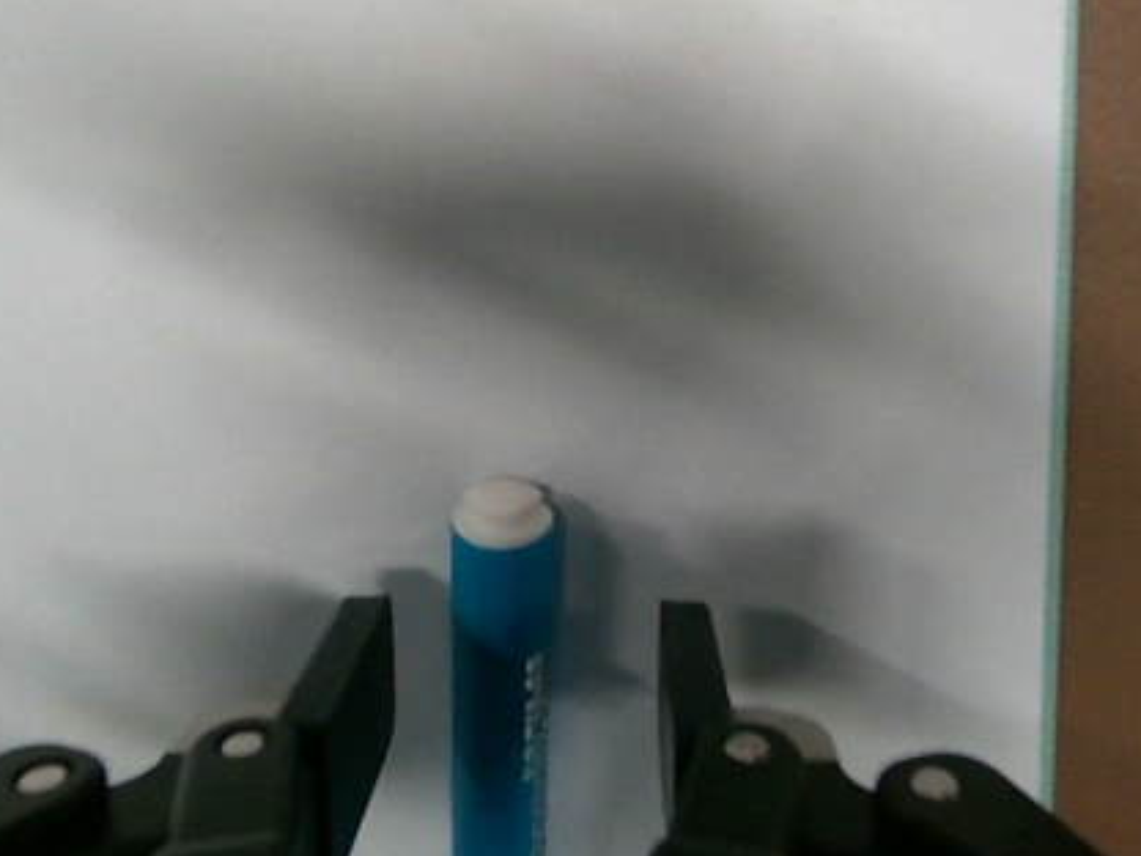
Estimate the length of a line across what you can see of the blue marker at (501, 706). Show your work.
Actual span: about 1.4 cm
Endpoints: (453, 706), (547, 706)
Span in pixels = 547 - 453 = 94 px
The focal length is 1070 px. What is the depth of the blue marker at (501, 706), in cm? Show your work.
Depth = focal length * actual span / span in pixels = 1070 * 1.4 / 94 = 15.9 cm
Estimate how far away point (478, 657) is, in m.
0.160
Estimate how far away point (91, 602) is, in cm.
17.3
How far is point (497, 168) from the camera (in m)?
0.156
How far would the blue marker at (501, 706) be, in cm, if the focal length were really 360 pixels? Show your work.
Depth = focal length * actual span / span in pixels = 360 * 1.4 / 94 = 5.4 cm
